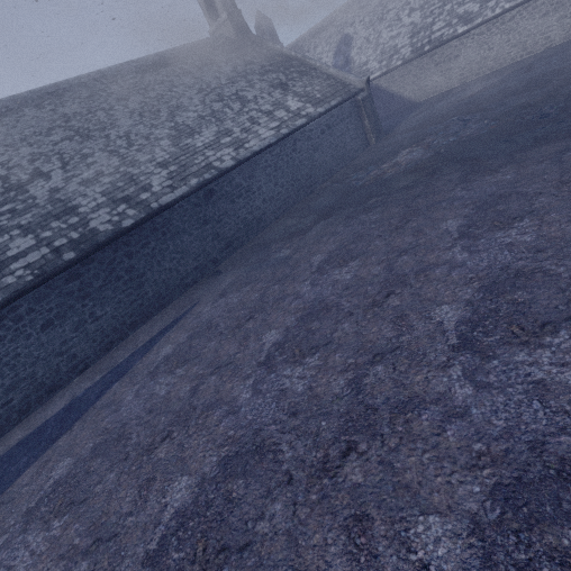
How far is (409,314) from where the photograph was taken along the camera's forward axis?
19.8 ft

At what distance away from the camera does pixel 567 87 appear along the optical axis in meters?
13.4

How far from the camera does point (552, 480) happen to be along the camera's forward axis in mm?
3171

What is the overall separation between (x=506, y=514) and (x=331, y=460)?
70.1 inches

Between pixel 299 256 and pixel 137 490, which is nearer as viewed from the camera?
pixel 137 490

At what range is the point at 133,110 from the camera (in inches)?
604

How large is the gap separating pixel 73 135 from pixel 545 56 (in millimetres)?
23678

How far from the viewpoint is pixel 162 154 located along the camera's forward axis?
45.1 ft

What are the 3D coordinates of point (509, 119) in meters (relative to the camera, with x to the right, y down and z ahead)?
(7.78, -5.75, 13.09)

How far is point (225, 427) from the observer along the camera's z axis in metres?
5.56

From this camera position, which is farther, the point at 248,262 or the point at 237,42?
the point at 237,42

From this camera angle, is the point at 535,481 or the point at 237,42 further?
the point at 237,42

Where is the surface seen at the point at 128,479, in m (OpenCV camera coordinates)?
(-2.48, 3.07, 5.48)

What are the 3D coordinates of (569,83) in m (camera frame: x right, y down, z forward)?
(10.15, -7.21, 13.62)

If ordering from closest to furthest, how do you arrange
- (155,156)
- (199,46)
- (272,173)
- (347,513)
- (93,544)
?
(347,513) < (93,544) < (155,156) < (272,173) < (199,46)

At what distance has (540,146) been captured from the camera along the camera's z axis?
9775 mm

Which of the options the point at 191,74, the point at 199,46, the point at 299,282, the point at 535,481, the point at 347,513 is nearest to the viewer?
the point at 535,481

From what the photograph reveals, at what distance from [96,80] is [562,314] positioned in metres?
19.7

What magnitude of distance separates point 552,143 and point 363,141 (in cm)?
1214

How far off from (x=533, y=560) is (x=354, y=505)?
1.50 meters

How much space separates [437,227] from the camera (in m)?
8.34

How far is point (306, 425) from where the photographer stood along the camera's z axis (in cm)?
489

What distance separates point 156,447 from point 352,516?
12.0 ft
